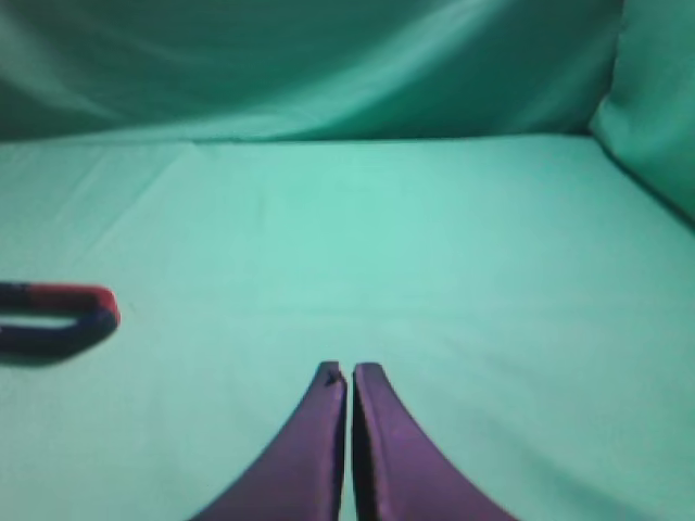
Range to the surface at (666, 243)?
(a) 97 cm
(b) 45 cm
(b) 45 cm
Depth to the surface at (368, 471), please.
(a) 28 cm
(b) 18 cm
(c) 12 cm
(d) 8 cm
(d) 8 cm
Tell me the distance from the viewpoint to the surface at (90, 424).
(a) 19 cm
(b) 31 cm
(b) 31 cm
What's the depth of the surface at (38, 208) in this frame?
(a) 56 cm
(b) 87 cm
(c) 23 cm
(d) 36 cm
(a) 56 cm
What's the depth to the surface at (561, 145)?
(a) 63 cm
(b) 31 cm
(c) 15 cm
(a) 63 cm
